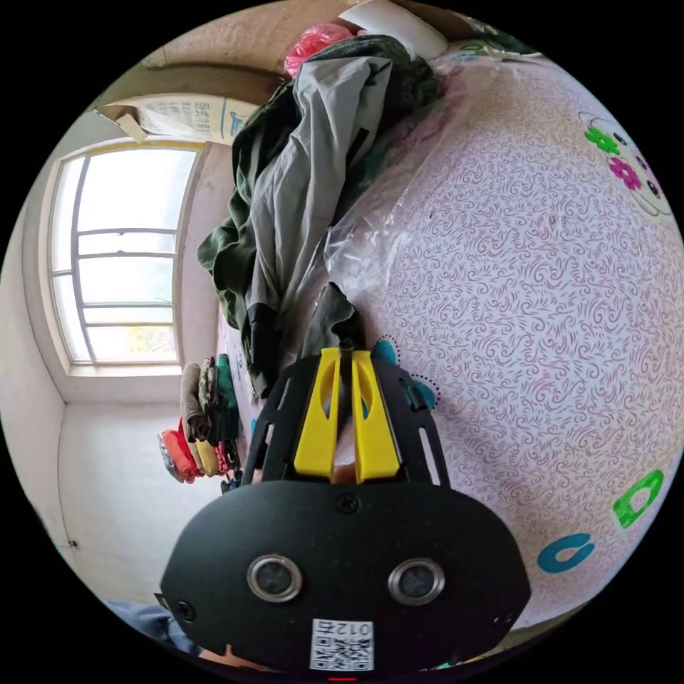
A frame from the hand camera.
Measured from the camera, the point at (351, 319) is twenty-two centimetres away.
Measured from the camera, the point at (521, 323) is nine centimetres away.
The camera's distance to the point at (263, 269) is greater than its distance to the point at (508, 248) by twenty-one centimetres.
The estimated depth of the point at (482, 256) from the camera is eleven centimetres.
